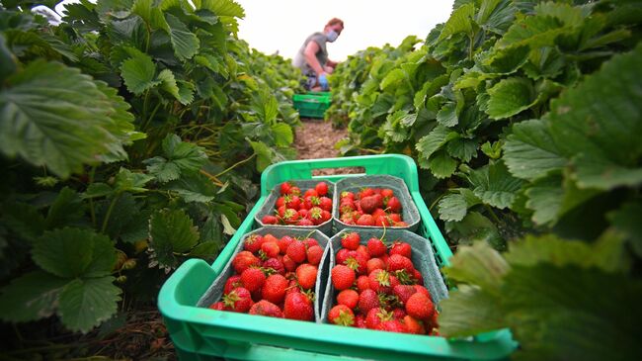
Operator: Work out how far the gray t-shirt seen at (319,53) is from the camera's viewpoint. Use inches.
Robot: approx. 142.4 in
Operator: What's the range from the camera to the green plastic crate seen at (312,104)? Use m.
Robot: approx. 2.781 m
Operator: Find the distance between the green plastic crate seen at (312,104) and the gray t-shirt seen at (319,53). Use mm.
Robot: approx. 1115 mm
